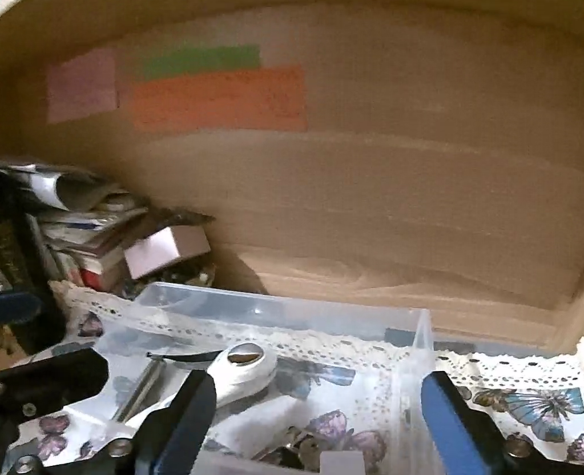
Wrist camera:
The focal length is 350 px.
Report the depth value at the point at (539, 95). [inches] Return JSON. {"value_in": 9.7}
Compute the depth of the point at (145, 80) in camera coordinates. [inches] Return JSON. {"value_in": 14.0}
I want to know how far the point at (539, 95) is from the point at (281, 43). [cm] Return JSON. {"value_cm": 24.4}
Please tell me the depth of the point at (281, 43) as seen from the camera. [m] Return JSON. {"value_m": 0.303}
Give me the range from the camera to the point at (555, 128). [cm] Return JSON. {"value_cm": 25.2}
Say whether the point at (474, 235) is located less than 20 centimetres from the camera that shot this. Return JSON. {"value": false}
